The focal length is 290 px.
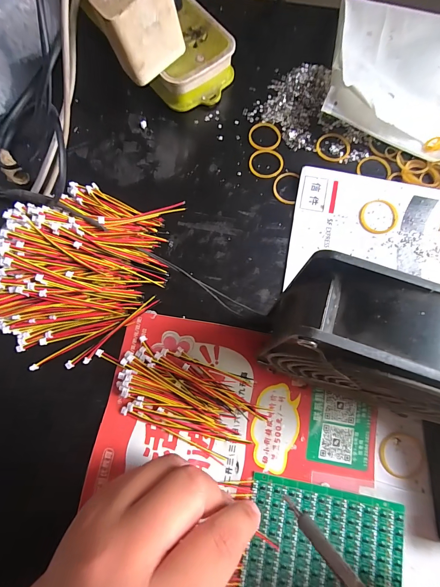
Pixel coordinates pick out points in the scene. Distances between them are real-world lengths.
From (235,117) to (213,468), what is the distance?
301mm

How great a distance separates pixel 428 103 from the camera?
10.53 inches

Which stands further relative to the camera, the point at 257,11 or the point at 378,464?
the point at 257,11

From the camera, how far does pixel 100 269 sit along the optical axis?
224 mm

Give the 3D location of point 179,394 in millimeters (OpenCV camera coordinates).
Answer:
(-29, 73, 210)

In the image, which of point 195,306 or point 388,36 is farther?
point 388,36

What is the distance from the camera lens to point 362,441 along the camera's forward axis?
21.1cm

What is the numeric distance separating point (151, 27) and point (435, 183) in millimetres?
266

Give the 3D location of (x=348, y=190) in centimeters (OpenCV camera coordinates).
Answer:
(11.2, -9.0, 25.4)

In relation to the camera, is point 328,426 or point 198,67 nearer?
point 328,426

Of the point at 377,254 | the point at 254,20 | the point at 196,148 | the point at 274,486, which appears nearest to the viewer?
the point at 274,486

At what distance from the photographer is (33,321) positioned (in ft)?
0.730

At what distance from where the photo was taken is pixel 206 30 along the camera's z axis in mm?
260

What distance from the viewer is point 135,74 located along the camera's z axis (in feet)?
0.779

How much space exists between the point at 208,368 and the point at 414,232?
0.208m

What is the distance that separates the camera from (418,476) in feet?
0.682

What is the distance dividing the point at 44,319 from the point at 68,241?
0.209 feet

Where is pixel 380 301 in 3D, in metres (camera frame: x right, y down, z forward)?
(0.068, 0.003, 0.123)

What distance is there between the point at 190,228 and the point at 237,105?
0.136 m

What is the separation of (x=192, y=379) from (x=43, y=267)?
13.8 centimetres

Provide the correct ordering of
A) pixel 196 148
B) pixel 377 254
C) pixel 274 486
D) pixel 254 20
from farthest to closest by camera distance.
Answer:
1. pixel 254 20
2. pixel 196 148
3. pixel 377 254
4. pixel 274 486

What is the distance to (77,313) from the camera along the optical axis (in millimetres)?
225

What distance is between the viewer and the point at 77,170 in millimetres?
265
